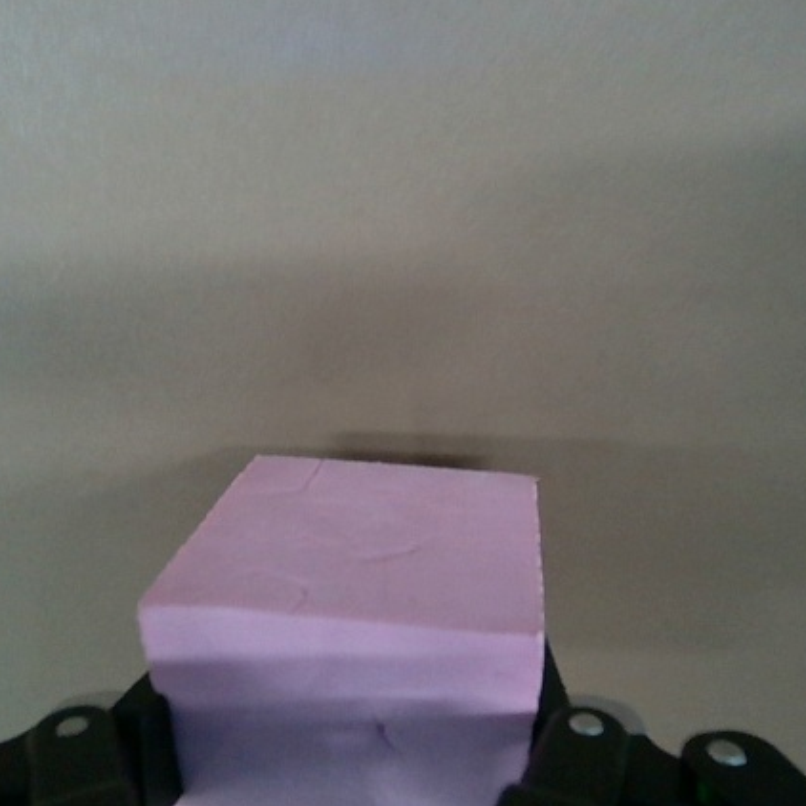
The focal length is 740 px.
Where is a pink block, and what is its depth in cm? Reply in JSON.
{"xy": [340, 633], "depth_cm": 11.0}
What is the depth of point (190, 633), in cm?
11.4
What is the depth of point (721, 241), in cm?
16.7
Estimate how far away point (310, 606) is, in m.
0.112
